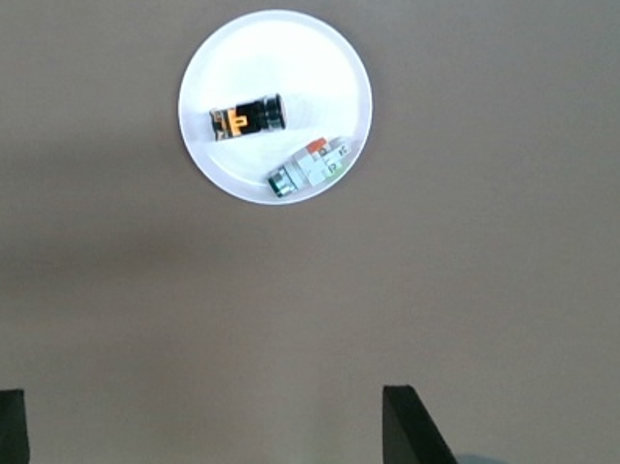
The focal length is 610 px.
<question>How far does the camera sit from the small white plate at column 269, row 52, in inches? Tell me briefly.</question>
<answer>22.7 in.</answer>
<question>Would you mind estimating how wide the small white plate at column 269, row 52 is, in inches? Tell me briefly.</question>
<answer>It's about 7.3 in across.</answer>
